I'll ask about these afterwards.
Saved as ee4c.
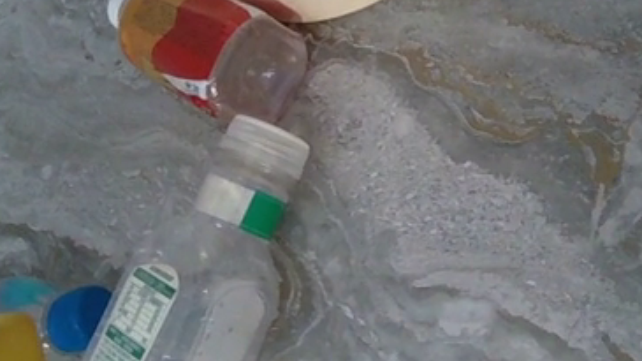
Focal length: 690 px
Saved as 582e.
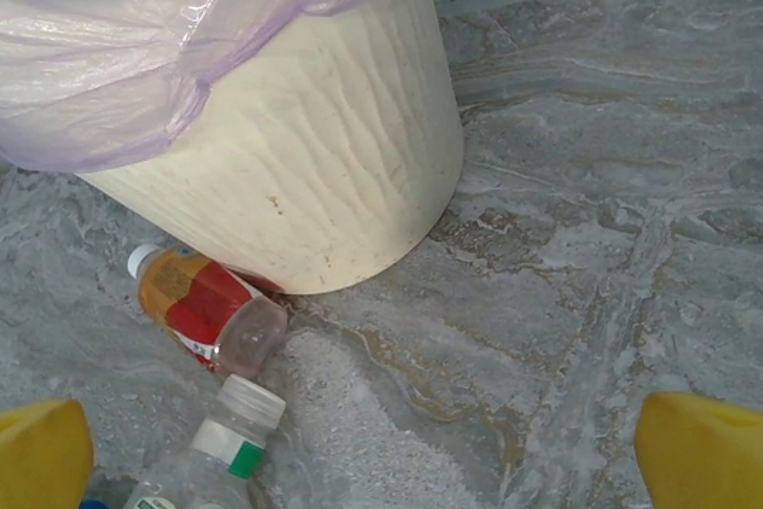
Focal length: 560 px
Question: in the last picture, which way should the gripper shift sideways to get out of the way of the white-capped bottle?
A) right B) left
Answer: A

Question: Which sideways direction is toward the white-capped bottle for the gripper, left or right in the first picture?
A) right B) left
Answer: B

